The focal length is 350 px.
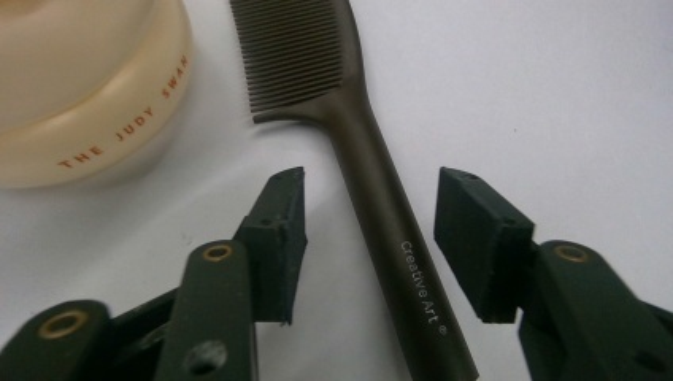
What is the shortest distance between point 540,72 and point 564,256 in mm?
127

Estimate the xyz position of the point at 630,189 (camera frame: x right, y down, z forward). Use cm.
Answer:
(12.5, -0.1, 14.5)

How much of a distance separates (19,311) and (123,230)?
1.50 inches

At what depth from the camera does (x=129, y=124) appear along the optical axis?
110mm

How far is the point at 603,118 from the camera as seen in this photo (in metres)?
0.156

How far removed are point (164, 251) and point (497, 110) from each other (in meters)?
0.147

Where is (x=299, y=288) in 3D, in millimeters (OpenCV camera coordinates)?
(-13, 34, 121)

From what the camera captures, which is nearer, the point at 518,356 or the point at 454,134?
the point at 518,356

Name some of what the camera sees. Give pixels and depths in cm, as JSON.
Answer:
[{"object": "pot", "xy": [88, 102], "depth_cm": 9.8}]

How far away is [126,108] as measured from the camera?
0.350 feet

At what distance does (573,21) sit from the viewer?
174mm

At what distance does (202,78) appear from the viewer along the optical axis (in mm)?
144

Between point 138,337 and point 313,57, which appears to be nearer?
point 138,337

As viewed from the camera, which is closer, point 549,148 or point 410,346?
point 410,346

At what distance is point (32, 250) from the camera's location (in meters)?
0.117

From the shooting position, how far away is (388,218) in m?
0.114

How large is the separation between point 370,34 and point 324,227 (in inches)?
3.71

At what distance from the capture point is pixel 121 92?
104 mm
